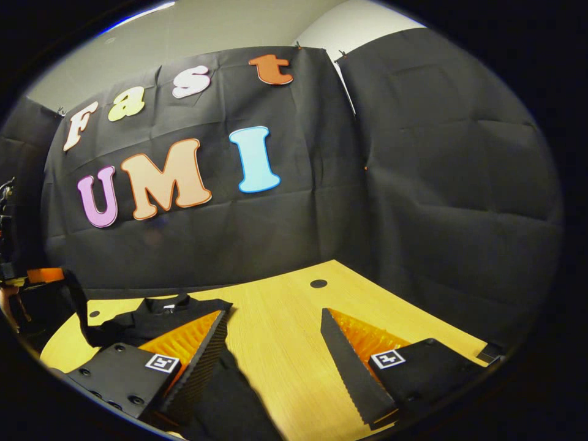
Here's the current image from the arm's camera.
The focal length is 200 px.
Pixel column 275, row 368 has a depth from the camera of 25.3 cm.
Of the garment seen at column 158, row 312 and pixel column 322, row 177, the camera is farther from pixel column 322, row 177.
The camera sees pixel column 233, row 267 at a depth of 73.7 cm.
